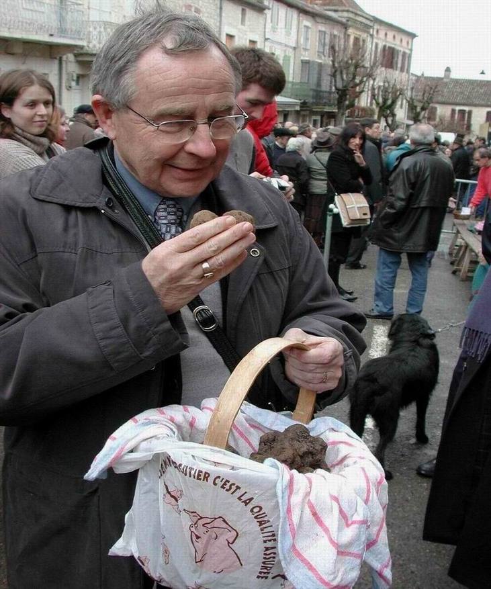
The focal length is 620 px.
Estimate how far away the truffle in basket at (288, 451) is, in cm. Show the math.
Edge pixels: (259, 439), (326, 456)
True span ~ 13.6 cm
Apparent span = sqrt((326 - 259)**2 + (456 - 439)**2) = 69 px
Distance = focal length * true span / apparent span = 620 * 13.6 / 69 = 122.2 cm
